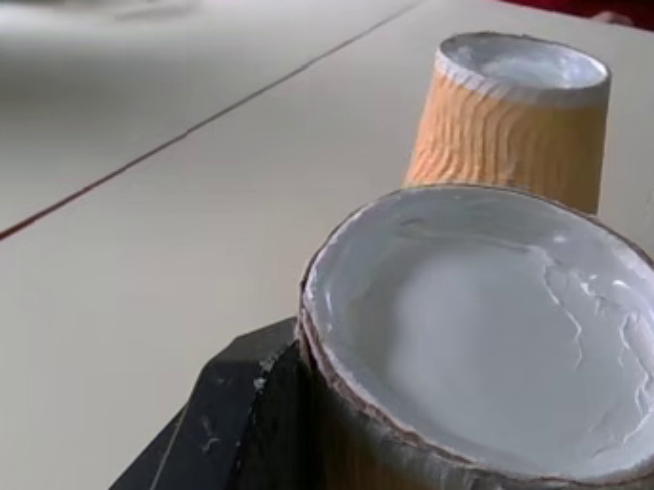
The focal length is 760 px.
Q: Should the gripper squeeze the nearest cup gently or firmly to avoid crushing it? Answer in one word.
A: Gently
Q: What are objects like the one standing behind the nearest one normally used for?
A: Cups like that are normally used for holding drinks.
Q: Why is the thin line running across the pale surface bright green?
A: The line isn't bright green; it is a dark reddish colour.
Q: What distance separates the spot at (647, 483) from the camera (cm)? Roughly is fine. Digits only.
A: 8
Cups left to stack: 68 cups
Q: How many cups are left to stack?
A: There are 68 cups left to stack.
